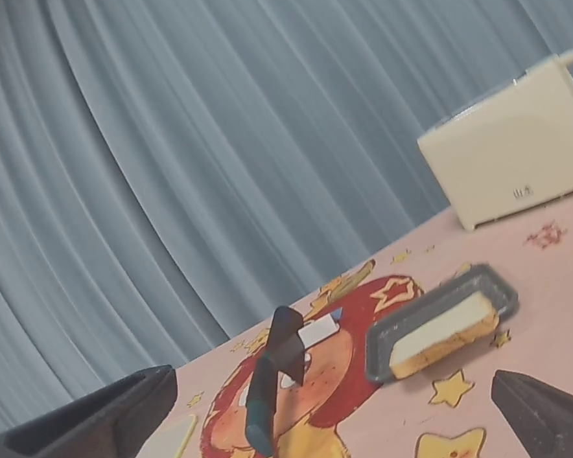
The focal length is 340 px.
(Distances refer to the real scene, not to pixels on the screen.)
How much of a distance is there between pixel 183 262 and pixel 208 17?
909 mm

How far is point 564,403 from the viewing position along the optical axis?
59 mm

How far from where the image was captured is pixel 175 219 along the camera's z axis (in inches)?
49.32

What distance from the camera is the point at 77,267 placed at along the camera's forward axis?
1.428 metres

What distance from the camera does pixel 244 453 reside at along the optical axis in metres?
0.316

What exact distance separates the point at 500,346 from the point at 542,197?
24.8 centimetres

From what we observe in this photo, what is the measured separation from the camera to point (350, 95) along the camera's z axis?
1.066 metres

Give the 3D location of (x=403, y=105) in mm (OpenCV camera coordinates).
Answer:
(387, -418, 1040)

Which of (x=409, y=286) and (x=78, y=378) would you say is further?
(x=78, y=378)

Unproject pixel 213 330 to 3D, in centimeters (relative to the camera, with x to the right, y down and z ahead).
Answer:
(-29.4, 40.3, 132.1)

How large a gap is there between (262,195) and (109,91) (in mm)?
752

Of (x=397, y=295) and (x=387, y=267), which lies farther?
(x=387, y=267)

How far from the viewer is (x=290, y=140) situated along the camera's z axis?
1130 millimetres

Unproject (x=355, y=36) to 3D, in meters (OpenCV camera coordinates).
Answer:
(0.221, -0.656, 1.022)

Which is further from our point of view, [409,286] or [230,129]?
[230,129]

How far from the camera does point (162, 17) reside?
1.122 meters

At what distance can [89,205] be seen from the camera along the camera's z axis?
1336 mm

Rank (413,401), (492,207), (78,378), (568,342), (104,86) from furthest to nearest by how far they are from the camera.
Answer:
(78,378)
(104,86)
(492,207)
(413,401)
(568,342)

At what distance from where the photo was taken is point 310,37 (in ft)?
3.442

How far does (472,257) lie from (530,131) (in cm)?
17.7

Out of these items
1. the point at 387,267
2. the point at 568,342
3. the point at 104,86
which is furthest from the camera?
the point at 104,86

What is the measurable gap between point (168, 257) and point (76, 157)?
0.593 metres

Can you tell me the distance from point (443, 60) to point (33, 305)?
2.180 metres
